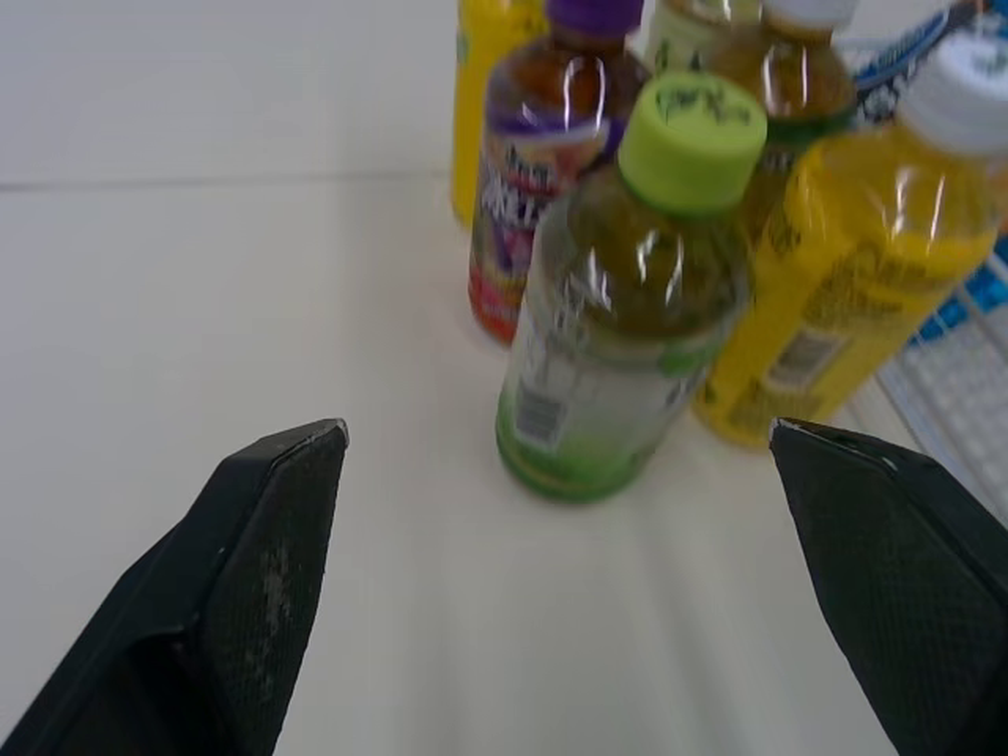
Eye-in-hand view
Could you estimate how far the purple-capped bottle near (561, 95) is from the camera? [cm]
19.0 cm.
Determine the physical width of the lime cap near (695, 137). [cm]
3.0 cm.
